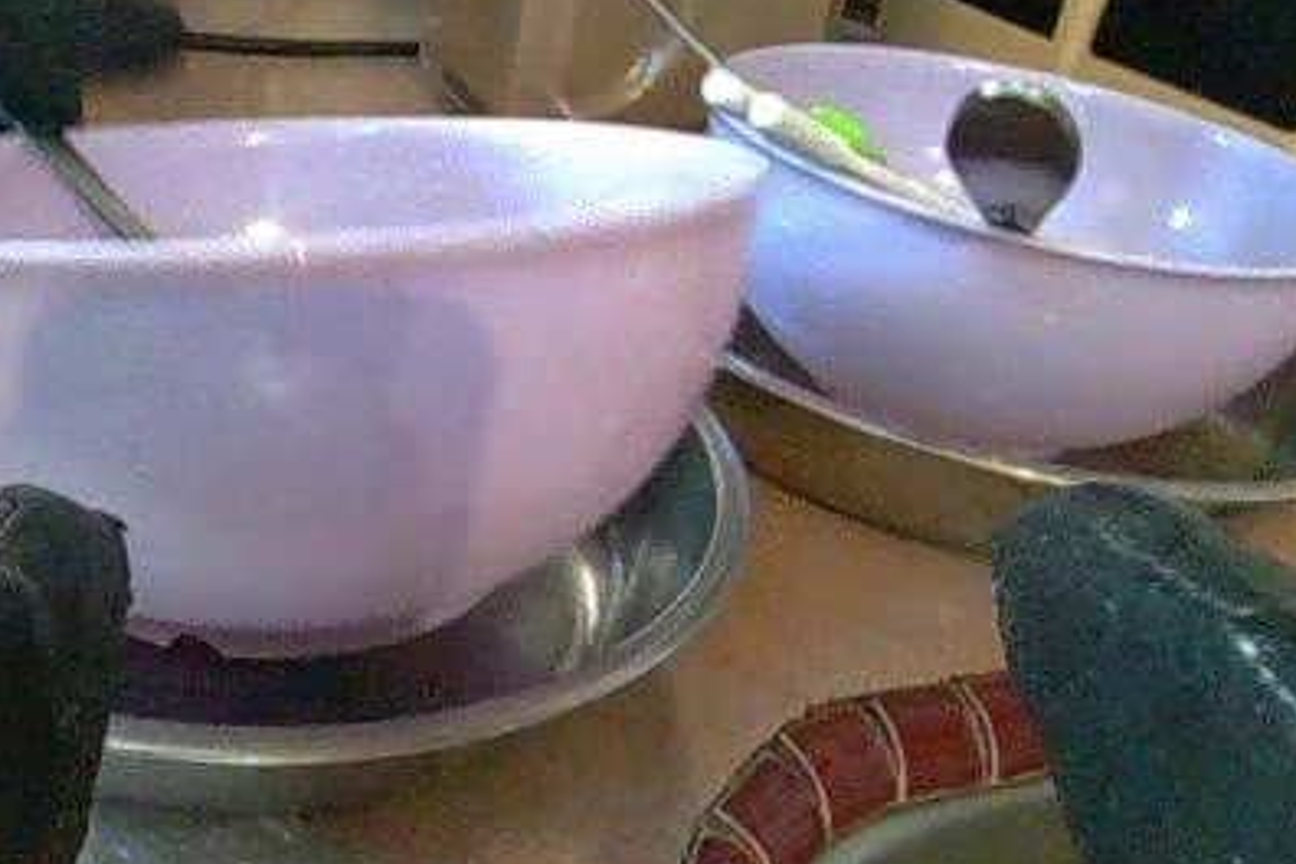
**If the camera had to dodge the lilac bowl near column 397, row 348, which way should it dodge, right or left?
Options: left | right**
right

**Which image half, left or right, should the arm drop a lid in so it is on the other side from the metal plate near column 217, row 731?
Options: right | left**
right

